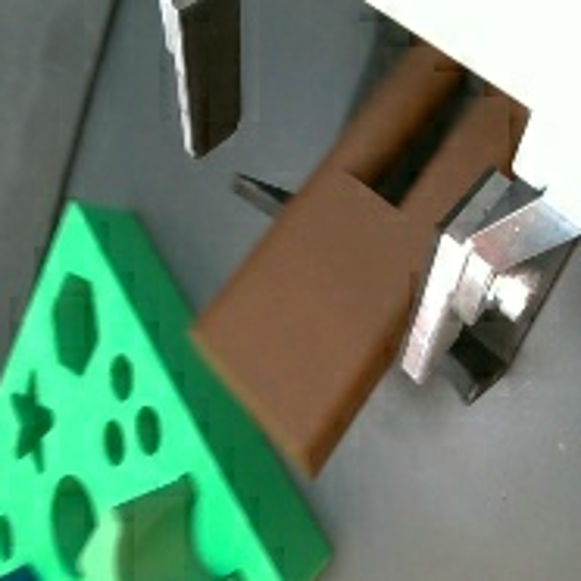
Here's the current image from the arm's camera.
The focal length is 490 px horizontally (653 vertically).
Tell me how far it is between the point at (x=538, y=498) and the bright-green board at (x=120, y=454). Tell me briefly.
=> Just about 23.8 cm.
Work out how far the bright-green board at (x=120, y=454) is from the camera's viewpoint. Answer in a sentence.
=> That's 30.6 cm.
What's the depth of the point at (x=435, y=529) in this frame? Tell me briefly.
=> Maybe 24.2 cm.
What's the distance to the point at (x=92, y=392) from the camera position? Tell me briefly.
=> About 30.4 cm.
